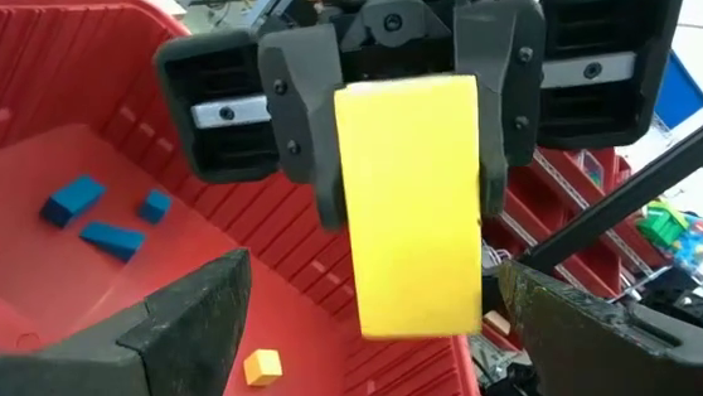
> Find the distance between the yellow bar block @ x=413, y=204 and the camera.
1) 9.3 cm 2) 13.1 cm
1
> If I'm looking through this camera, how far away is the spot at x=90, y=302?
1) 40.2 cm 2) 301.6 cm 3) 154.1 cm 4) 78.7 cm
1
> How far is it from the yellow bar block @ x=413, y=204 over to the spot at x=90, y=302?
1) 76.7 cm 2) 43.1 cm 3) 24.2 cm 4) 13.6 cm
2
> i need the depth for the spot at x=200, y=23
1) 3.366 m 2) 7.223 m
1
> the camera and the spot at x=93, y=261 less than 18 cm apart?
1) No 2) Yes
1
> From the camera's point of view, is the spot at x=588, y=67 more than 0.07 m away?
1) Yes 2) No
1
